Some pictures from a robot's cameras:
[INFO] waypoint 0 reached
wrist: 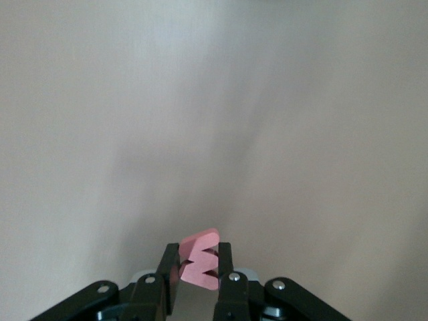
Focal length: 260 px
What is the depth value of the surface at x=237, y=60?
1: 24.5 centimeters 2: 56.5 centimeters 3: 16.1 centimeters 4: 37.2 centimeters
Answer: 1
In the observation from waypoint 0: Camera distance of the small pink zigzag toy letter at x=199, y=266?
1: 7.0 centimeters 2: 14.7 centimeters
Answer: 2
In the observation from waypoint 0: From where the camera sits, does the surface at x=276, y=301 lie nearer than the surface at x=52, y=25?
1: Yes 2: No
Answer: 1
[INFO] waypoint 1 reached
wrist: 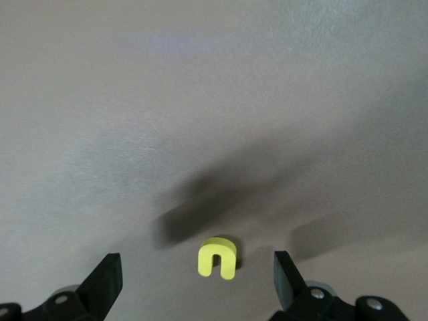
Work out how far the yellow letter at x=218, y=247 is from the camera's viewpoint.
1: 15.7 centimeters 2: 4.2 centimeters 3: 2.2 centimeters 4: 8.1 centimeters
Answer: 1
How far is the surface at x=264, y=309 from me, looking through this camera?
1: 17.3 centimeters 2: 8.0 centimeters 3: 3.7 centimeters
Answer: 1
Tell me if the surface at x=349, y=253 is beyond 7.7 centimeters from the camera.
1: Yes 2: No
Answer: 1
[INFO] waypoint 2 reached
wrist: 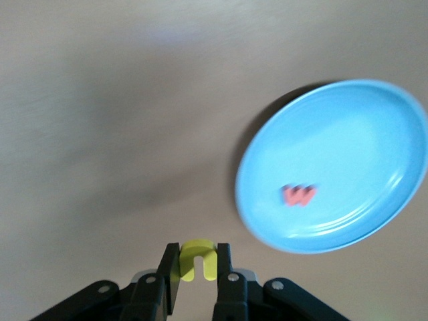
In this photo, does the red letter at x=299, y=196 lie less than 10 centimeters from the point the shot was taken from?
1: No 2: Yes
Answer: 1
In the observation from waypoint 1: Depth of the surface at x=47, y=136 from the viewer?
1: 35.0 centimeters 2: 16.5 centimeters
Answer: 2
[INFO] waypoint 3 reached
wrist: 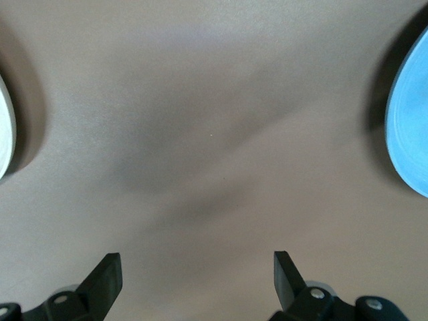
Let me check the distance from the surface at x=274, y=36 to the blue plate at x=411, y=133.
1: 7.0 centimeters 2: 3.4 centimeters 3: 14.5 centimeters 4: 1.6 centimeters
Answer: 3
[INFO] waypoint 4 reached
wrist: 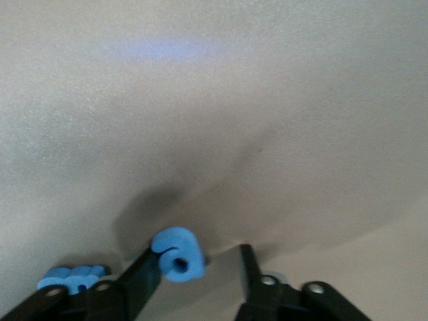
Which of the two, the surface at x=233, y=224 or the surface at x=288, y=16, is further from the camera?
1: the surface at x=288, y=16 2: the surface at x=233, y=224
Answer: 2
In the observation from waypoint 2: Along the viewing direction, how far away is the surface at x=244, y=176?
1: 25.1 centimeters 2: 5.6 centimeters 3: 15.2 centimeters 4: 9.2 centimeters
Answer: 1
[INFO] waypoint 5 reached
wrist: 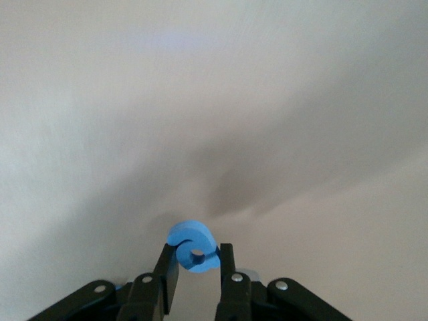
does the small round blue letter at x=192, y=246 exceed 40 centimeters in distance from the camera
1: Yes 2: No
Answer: 2
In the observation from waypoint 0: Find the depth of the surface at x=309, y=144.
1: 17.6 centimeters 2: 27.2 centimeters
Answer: 2
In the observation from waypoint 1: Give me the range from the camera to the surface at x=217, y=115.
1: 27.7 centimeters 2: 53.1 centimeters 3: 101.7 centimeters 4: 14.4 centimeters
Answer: 4
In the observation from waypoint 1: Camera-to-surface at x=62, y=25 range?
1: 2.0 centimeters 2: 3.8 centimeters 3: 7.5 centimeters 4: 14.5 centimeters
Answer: 4
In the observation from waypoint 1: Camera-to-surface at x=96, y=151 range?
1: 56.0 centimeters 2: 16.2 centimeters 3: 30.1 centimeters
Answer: 2
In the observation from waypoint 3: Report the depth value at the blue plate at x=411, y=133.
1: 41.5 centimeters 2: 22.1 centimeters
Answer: 2
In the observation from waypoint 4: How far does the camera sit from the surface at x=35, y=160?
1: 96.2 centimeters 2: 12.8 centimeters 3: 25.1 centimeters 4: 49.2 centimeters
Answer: 2
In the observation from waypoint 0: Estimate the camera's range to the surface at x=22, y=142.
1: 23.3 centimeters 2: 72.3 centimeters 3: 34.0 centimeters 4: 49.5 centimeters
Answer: 1
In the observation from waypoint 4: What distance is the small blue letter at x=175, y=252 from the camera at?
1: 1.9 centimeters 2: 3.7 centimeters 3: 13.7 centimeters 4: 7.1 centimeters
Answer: 3
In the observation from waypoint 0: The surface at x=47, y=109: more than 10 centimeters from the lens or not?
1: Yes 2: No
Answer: 1
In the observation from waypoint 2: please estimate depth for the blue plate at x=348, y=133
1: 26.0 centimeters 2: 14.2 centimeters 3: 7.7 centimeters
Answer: 1
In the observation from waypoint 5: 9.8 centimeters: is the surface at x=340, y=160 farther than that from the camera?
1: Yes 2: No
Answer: 1
